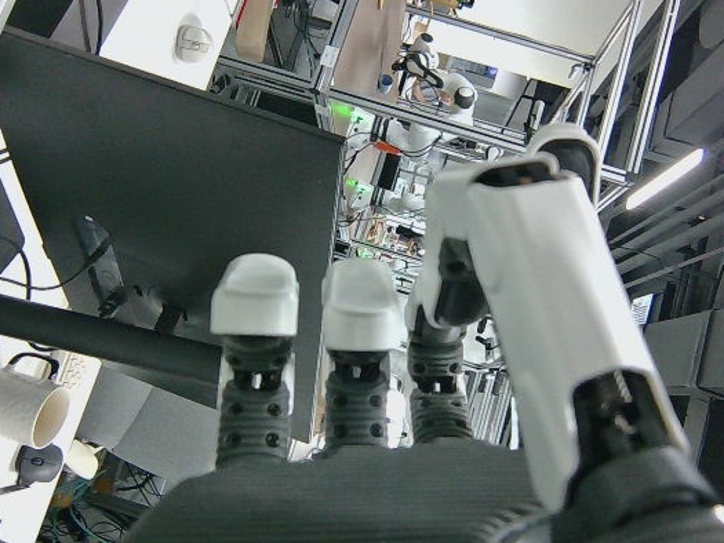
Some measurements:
depth at the spot at pixel (277, 247)	573 mm
range the spot at pixel (99, 312) to the spot at pixel (277, 247)	290 mm
est. distance the spot at pixel (77, 415) to the spot at pixel (608, 316)	1163 mm
